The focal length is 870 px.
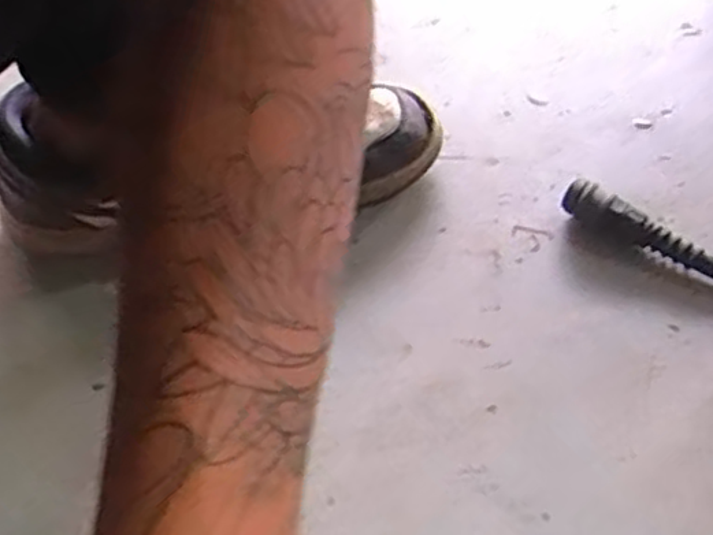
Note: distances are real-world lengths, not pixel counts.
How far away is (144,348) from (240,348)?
2.7 cm

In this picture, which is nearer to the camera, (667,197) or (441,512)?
(441,512)

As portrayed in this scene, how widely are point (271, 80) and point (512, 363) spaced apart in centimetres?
30.6

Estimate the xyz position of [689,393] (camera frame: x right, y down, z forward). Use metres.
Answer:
(0.189, 0.072, 0.476)

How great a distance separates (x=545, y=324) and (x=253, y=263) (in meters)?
0.314

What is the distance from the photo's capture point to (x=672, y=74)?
2.029ft

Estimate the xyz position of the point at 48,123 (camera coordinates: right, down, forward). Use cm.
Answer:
(-16.5, -7.9, 49.7)

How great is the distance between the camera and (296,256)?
241 mm

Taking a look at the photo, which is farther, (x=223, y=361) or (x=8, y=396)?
(x=8, y=396)

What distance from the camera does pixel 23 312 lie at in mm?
557

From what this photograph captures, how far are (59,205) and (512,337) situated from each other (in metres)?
0.270

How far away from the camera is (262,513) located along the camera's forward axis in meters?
0.229

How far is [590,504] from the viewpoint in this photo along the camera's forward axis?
1.478 feet

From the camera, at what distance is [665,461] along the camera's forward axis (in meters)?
0.460

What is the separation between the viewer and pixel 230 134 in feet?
0.774

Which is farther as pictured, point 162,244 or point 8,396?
point 8,396

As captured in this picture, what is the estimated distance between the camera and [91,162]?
492 mm

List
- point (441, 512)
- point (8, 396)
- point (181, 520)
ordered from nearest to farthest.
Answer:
point (181, 520) → point (441, 512) → point (8, 396)

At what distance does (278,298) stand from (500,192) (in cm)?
35.6

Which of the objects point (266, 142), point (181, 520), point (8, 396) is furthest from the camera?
point (8, 396)

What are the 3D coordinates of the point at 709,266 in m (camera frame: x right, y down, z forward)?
(0.215, 0.000, 0.506)

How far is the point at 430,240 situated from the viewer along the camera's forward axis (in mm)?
552

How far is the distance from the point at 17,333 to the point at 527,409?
1.002 ft
